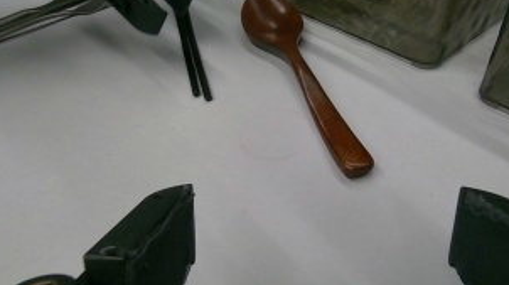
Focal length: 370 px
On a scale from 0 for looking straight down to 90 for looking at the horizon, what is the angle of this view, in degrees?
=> 47°
